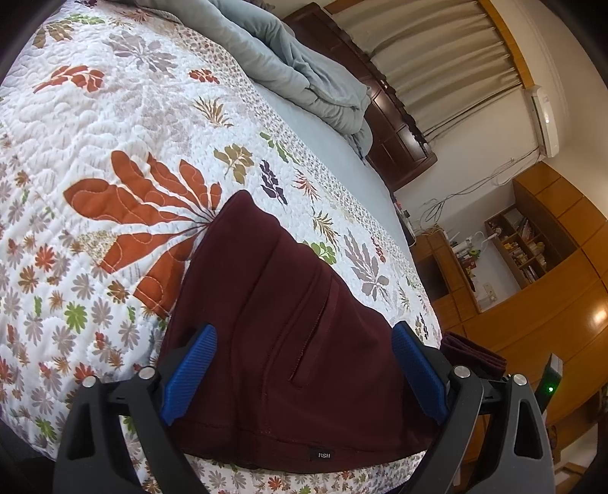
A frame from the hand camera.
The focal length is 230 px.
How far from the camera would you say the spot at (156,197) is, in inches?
5.8 inches.
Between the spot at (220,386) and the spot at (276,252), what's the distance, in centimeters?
9.4 centimeters.
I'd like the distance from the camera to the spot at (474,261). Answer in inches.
89.3 inches.
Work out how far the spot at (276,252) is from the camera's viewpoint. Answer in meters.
0.159 meters.
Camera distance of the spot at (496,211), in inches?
82.7 inches.
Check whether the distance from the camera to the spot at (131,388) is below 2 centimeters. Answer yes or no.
No.
